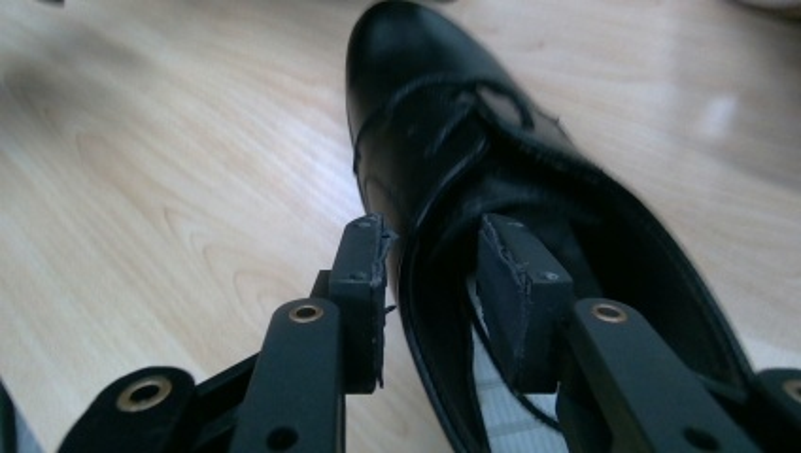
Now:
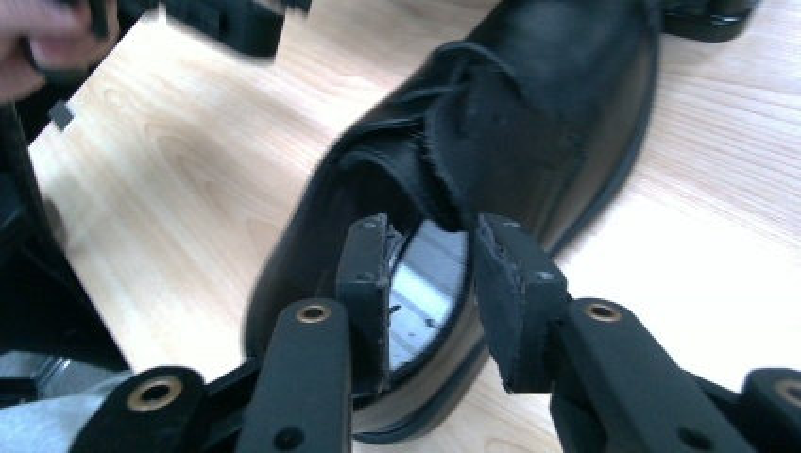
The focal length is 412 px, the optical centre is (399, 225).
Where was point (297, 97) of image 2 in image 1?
[142, 40]
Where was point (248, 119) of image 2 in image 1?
[95, 57]
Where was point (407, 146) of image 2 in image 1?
moved
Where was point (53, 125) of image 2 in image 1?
out of view
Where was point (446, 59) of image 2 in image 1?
moved
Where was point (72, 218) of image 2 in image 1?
out of view
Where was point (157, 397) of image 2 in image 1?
on the gripper
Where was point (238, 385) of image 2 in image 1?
on the gripper
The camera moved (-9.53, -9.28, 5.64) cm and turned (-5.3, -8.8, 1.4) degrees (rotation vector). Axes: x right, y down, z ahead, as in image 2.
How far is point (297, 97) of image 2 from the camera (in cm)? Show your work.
In image 1: (142, 40)
Lens distortion: small
Corrected for the turn = (142, 40) rotated by (5.3, 8.8, -1.4) degrees = (209, 15)
Parallax in x = 209 - 297 = -88 px
Pixels from centre = 209 - 399 = -190 px
Depth = (focal length × move right - pixels from centre × move ahead) / parallax = (412 × (-9.53) - (-190) × 5.64) / (-88) = (-3926.36 - (-1071.6)) / (-88) = -2854.76 / (-88) = 32.4 cm
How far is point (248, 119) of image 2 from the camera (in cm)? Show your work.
In image 1: (95, 57)
Lens distortion: small
Corrected for the turn = (95, 57) rotated by (5.3, 8.8, -1.4) degrees = (170, 36)
Parallax in y = 36 - 119 = -83 px
Pixels from centre = 36 - 225 = -189 px
Depth = (focal length × move down - pixels from centre × move ahead) / parallax = (412 × (-9.28) - (-189) × 5.64) / (-83) = (-3823.36 - (-1065.96)) / (-83) = -2757.4 / (-83) = 33.2 cm
